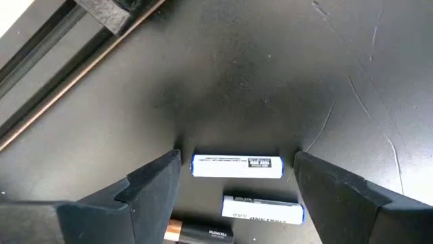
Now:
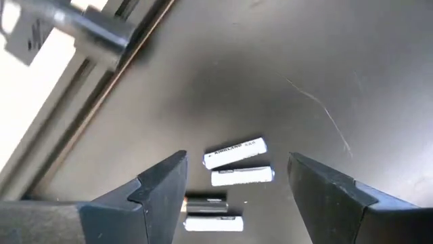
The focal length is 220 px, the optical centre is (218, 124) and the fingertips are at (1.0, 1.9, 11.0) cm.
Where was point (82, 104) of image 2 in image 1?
[49, 78]
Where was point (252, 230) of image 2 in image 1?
out of view
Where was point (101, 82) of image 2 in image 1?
[91, 45]
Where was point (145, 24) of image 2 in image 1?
out of view
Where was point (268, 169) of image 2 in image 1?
[298, 207]
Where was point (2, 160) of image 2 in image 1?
out of view
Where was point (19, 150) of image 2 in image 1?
out of view
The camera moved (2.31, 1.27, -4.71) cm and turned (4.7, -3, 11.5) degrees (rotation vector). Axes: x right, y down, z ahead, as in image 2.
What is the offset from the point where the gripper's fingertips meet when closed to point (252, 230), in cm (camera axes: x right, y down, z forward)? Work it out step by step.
Same point in image 1: out of view, so can't triangulate
Estimated depth ≈ 18.3 cm
Right of the camera = (x - centre x) × depth / focal length = (252 - 218) × 18.3 / 220 = 2.8 cm
Down from the camera = (y - centre y) × depth / focal length = (230 - 124) × 18.3 / 220 = 8.8 cm
Offset = (right, down, depth) - fingertips = (2.8, 8.8, 18.3) - (1.0, 1.9, 11.0) = (1.8, 6.9, 7.3) cm
Between the fingers? no
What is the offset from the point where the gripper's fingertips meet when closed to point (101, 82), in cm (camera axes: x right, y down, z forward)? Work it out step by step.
Same point in image 1: (91, 45)
Lens distortion: small
Corrected for the turn = (91, 45) rotated by (-4.7, 3, -11.5) degrees = (98, 91)
Shift in y = 91 - 82 = 9 px, too small to triangulate
Estimated depth ≈ 13.0 cm
Right of the camera = (x - centre x) × depth / focal length = (101 - 218) × 13.0 / 220 = -6.9 cm
Down from the camera = (y - centre y) × depth / focal length = (82 - 124) × 13.0 / 220 = -2.5 cm
Offset = (right, down, depth) - fingertips = (-6.9, -2.5, 13.0) - (1.0, 1.9, 11.0) = (-7.9, -4.4, 2.0) cm
Between the fingers? no
